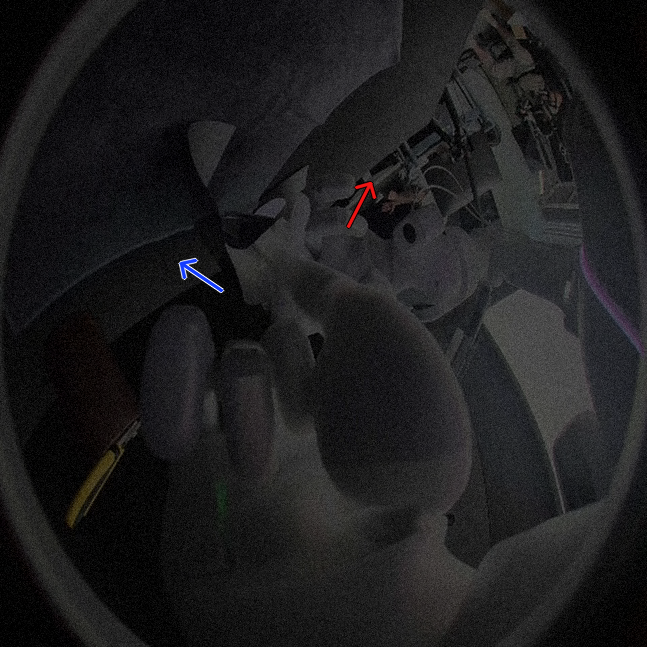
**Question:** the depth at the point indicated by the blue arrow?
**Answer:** 21.3 centimeters

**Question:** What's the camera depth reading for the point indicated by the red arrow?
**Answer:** 119.4 centimeters

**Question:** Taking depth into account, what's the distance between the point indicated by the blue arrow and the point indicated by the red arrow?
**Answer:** 138.7 centimeters

